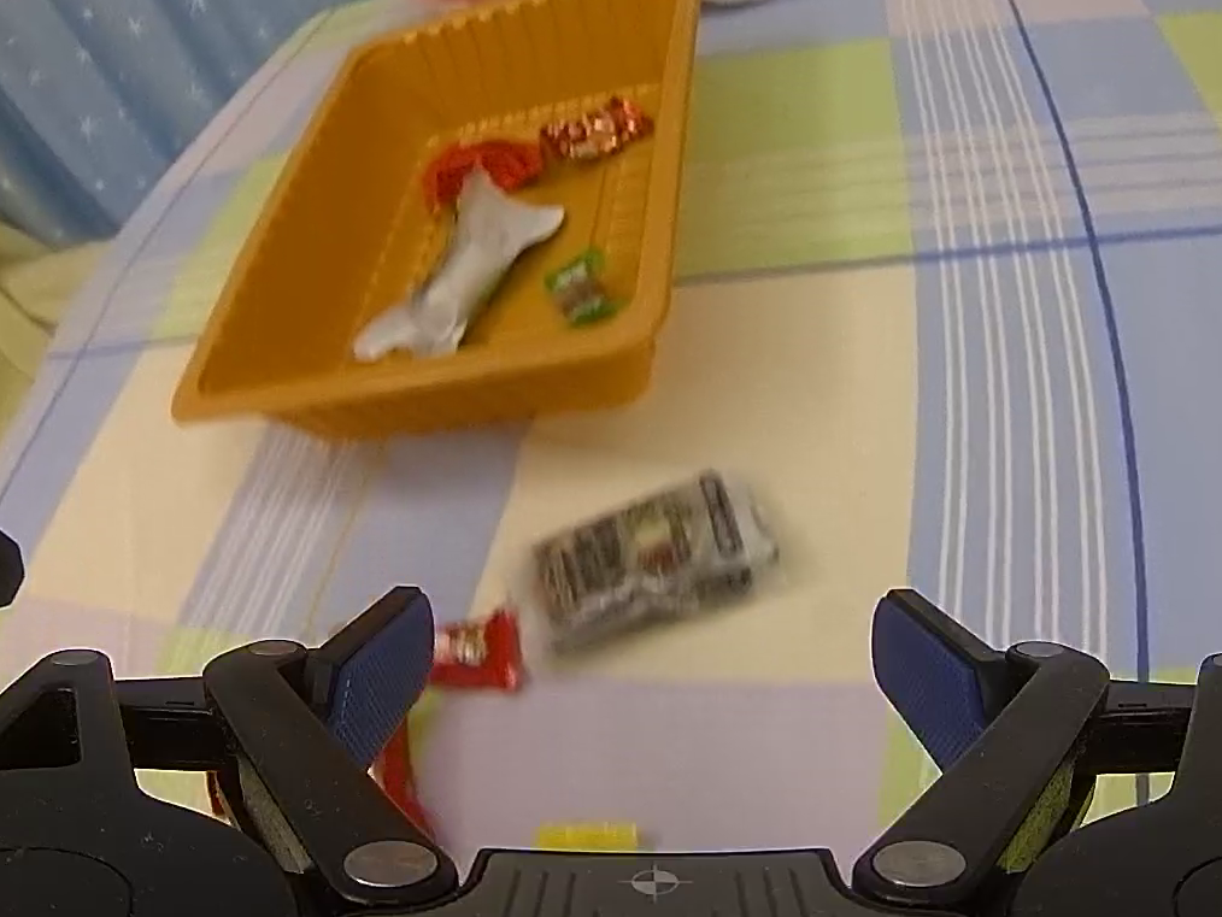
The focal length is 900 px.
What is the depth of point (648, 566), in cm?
27.0
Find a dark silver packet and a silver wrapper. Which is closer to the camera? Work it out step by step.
Dark silver packet: pixel (657, 559), depth ≈ 27.1 cm
Silver wrapper: pixel (462, 284), depth ≈ 38.6 cm
Depths: 27.1 < 38.6
Closer: dark silver packet
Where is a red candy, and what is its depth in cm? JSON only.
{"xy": [481, 648], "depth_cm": 27.9}
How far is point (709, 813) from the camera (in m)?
0.235
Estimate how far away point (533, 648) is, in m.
0.287
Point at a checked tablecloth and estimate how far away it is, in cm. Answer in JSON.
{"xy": [1077, 301], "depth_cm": 30.5}
